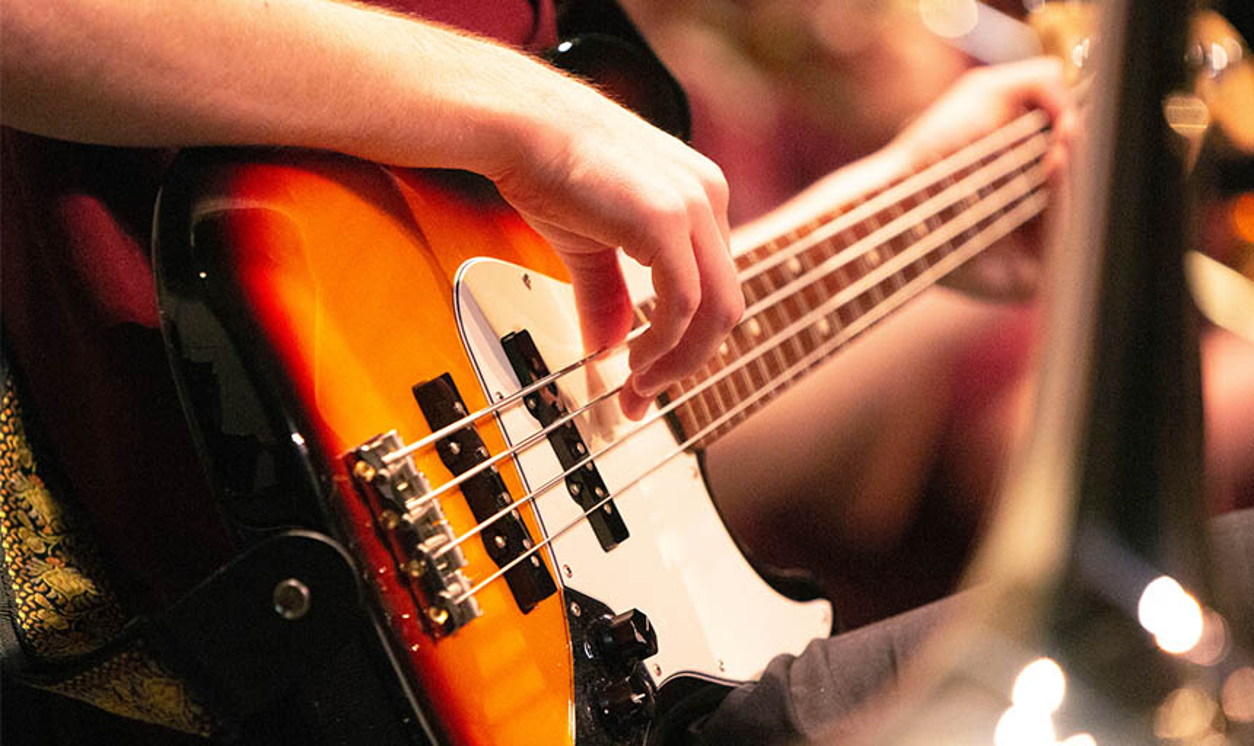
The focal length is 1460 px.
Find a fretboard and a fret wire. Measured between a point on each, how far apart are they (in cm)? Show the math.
Fretboard: at (856, 273), depth: about 64.6 cm
Fret wire: at (770, 319), depth: about 59.6 cm
Gap in the image plane: about 4.9 cm
Depth gap = 64.6 - 59.6 = 5.0 cm
Straight-line distance = sqrt(gap in the image plane^2 + depth gap^2) = sqrt(4.9^2 + 5.0^2) = 7.0 cm
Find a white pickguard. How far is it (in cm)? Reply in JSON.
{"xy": [651, 510], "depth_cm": 50.5}
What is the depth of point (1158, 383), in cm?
26.4
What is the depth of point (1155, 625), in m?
0.269
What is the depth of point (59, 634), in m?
0.408
